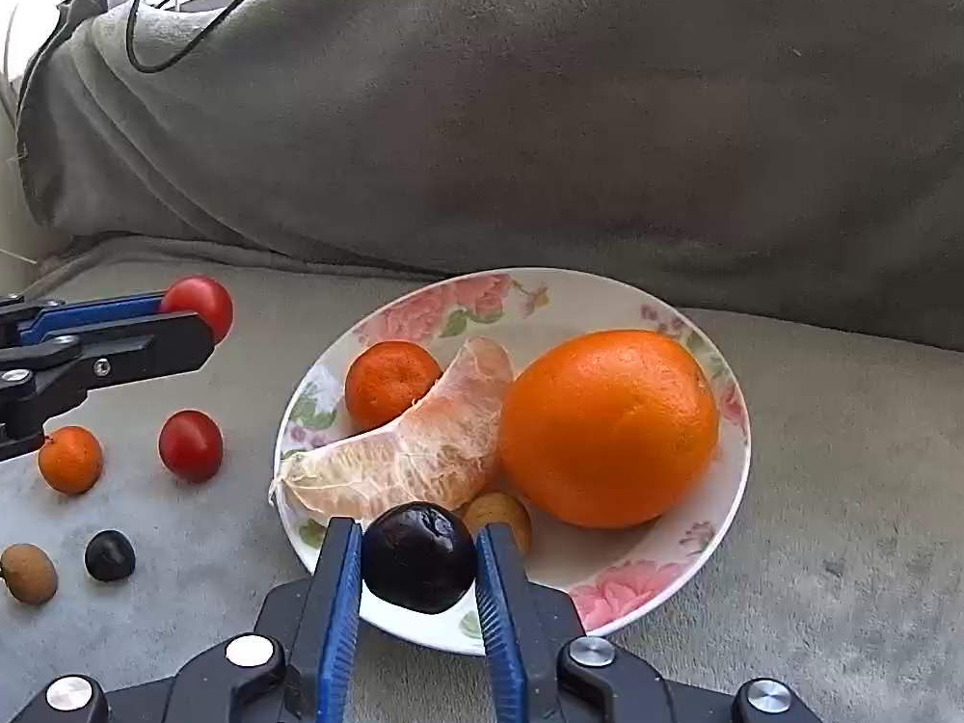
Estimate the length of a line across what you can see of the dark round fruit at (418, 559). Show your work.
Real span ≈ 2.2 cm
Edge pixels: (418, 502), (418, 610)
Apparent span = 610 − 502 = 108 px
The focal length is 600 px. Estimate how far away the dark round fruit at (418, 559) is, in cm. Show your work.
Distance = focal length × real span ÷ apparent span = 600 × 2.2 ÷ 108 = 12.2 cm
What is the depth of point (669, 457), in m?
0.16
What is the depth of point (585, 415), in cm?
16.7
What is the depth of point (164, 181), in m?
0.38
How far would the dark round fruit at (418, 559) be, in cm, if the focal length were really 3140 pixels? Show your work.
Distance = focal length × real span ÷ apparent span = 3140 × 2.2 ÷ 108 = 64.0 cm
